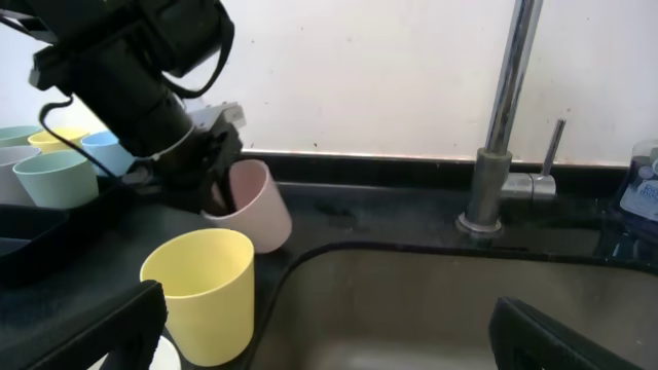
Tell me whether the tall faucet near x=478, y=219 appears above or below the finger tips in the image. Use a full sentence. The tall faucet near x=478, y=219 appears above the finger tips in the image.
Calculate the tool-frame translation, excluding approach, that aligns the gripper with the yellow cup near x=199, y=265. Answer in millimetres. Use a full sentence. Aligning the claw with the yellow cup near x=199, y=265 in the gripper's frame takes 107mm left and 109mm down.
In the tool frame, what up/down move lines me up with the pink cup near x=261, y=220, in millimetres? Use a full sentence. The gripper's vertical error to the pink cup near x=261, y=220, expressed in its own frame, is 96mm down.
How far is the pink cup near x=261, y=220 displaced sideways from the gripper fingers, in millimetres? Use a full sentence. The left/right displacement of the pink cup near x=261, y=220 relative to the tool tip is 64mm left.
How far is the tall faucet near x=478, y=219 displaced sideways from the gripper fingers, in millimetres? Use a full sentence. The left/right displacement of the tall faucet near x=478, y=219 relative to the tool tip is 175mm right.
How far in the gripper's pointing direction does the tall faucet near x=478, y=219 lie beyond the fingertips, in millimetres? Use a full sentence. In the gripper's forward direction, the gap from the tips to the tall faucet near x=478, y=219 measures 269mm.
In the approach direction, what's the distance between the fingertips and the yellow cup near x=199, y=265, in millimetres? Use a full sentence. In the gripper's forward direction, the gap from the tips to the yellow cup near x=199, y=265 measures 140mm.
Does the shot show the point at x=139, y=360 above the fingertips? No.
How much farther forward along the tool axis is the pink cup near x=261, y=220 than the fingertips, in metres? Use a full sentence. The approach depth from the fingertips to the pink cup near x=261, y=220 is about 0.188m.
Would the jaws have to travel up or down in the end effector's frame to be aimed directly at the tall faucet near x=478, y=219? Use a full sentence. In the gripper's frame, the vertical direction toward the tall faucet near x=478, y=219 is down.
